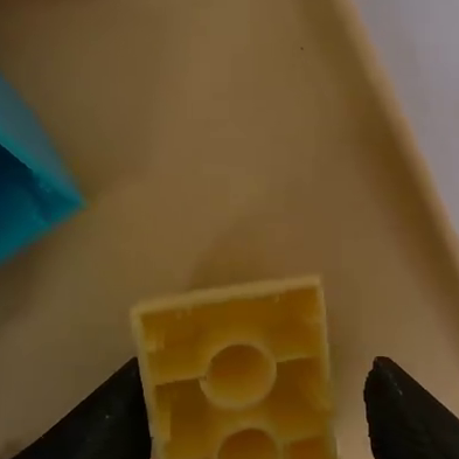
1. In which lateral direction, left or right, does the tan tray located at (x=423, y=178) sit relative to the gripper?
right
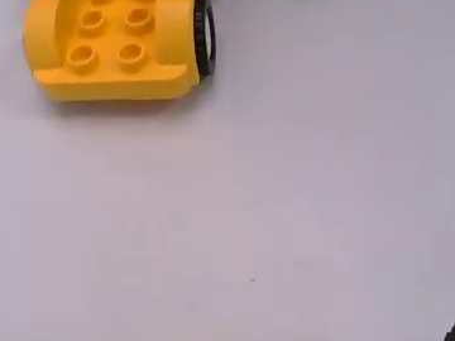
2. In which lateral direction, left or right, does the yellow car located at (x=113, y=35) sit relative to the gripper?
left
